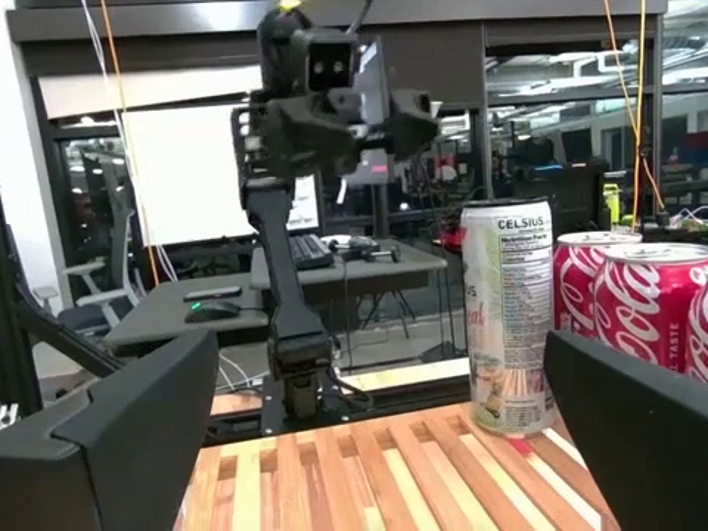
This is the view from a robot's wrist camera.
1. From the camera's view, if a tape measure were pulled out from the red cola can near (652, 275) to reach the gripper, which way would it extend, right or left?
left
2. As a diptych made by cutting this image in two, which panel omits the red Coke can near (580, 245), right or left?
left
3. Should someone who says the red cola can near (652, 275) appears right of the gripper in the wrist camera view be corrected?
no
